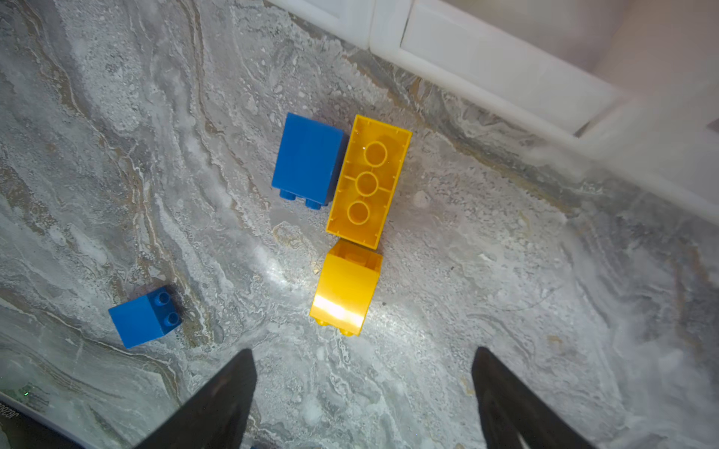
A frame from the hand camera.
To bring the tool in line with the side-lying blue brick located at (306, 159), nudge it left.
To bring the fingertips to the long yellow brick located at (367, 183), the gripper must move 3 mm right, 41 mm up and 76 mm forward.
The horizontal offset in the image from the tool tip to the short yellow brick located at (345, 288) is 9 mm left.
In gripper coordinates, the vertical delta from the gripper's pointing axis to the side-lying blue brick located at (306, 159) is 55 mm up.
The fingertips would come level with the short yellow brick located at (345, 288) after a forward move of 50 mm.
